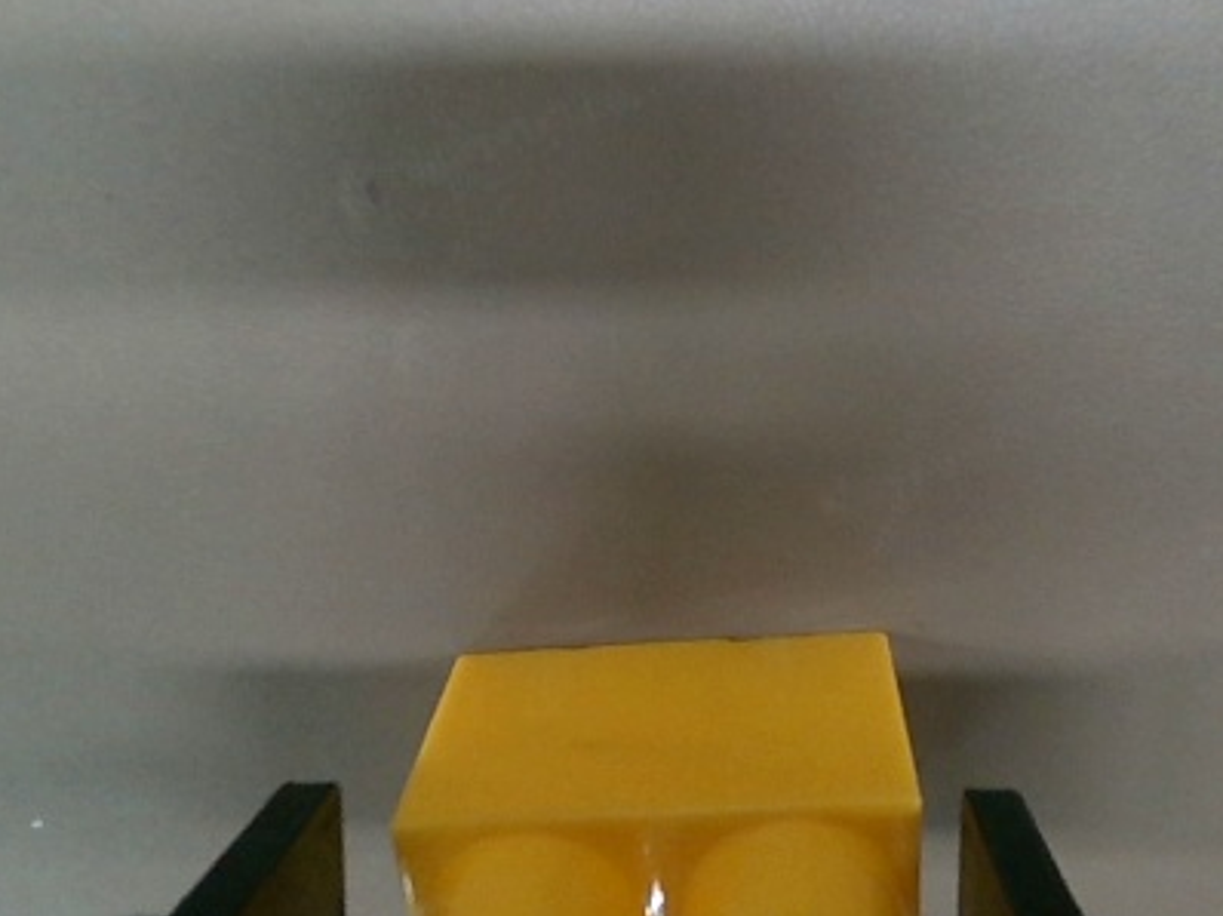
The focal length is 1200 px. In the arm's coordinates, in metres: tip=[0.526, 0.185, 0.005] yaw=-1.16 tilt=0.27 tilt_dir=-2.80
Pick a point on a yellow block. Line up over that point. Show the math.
Yellow block: pixel (634, 825)
Spot straight below the gripper: (653, 826)
Error right in the picture ≈ 0.000 m
Error up in the picture ≈ 0.018 m
Picture right, in the arm's axes = (cos(yaw), sin(yaw)) = (cos(-1.16), sin(-1.16)) = (0.399, -0.917)
Picture up, in the arm's axes = (-sin(yaw), cos(yaw)) = (0.917, 0.399)
Move = error right × picture right + error up × picture up = 0.000 × (0.399, -0.917) + 0.018 × (0.917, 0.399) = (0.017, 0.007) m
New position = tip + move = (0.526, 0.185) + (0.017, 0.007) = (0.543, 0.192) m
Distance to move = √(0.017² + 0.007²) = 0.018 m
Lined up before the move (within 0.02 m)? 0.018 < 0.02, so yes
